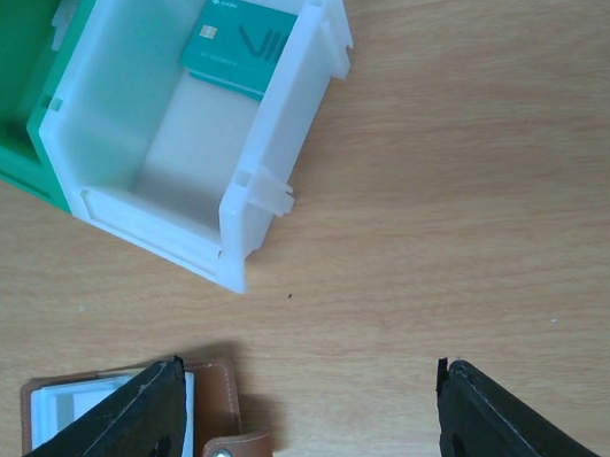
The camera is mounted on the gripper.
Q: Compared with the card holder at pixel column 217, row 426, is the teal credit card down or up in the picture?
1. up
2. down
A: 1
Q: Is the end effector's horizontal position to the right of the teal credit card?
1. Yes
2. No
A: 1
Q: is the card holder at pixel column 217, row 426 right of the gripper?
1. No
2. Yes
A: 1
